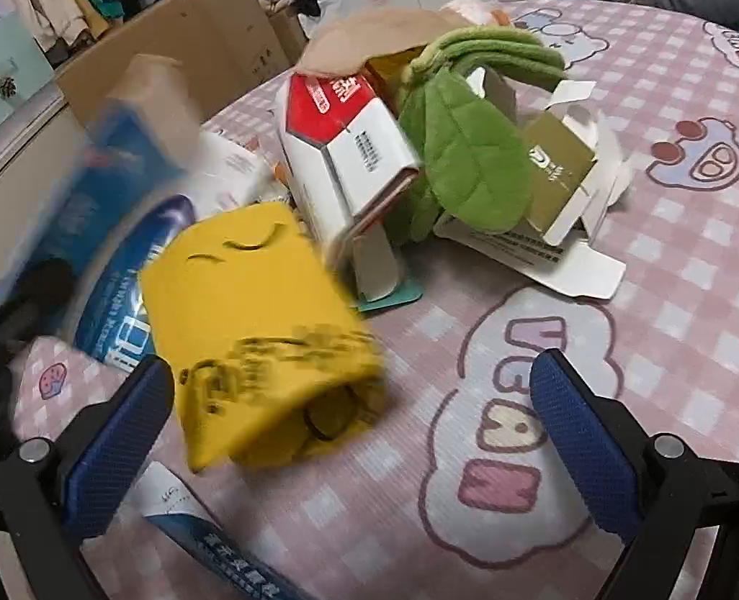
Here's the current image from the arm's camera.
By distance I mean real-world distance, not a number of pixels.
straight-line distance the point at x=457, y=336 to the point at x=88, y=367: 0.200 metres
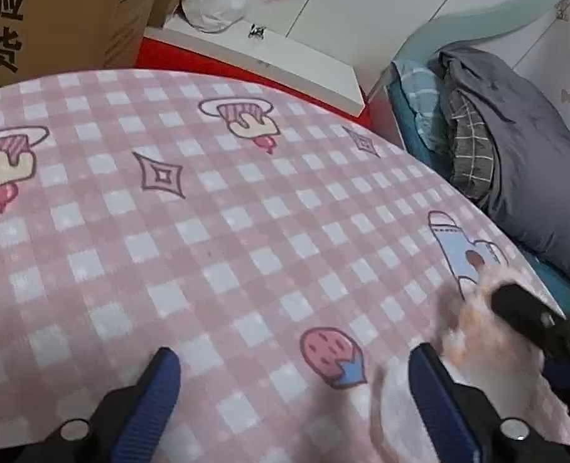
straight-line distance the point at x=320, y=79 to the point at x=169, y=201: 1.052 metres
